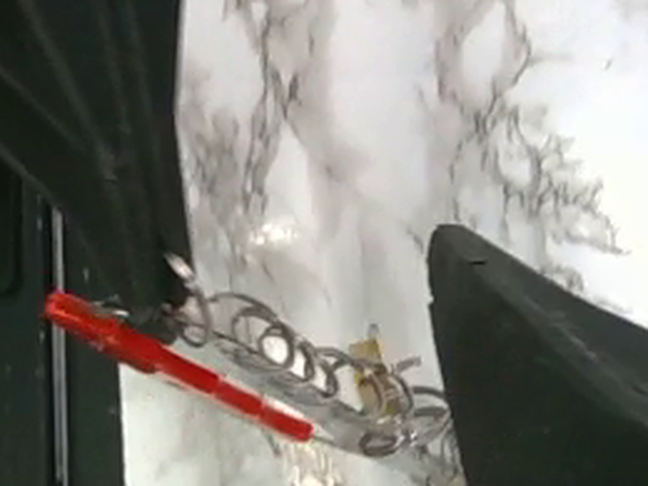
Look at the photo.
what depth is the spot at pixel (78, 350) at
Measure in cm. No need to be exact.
Estimated at 47 centimetres.
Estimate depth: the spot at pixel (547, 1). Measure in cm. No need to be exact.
Maybe 45 centimetres.
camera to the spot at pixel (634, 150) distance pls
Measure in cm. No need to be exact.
Looks like 42 centimetres.
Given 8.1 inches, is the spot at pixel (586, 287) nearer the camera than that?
no
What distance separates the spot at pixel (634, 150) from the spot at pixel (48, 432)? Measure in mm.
About 287 millimetres.
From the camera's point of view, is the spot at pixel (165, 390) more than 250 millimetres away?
yes
